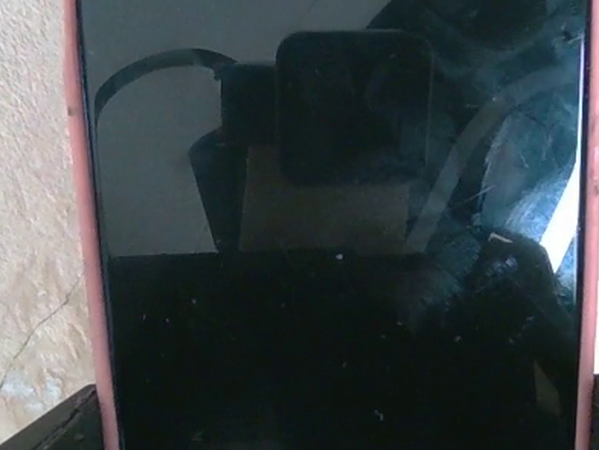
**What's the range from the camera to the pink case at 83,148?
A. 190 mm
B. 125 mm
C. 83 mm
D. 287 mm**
C

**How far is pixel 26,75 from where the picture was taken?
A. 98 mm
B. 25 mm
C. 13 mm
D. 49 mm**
A

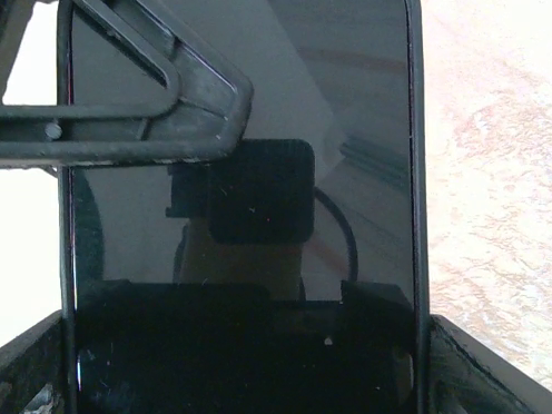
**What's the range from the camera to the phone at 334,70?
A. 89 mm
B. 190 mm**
A

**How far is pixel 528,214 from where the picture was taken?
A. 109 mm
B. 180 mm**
B

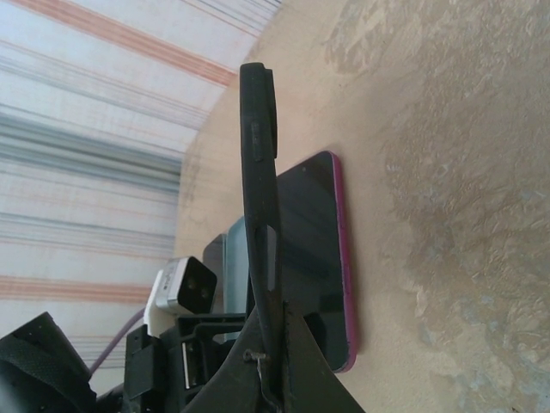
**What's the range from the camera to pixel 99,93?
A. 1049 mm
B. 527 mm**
B

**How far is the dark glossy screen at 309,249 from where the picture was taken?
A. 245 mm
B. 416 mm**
A

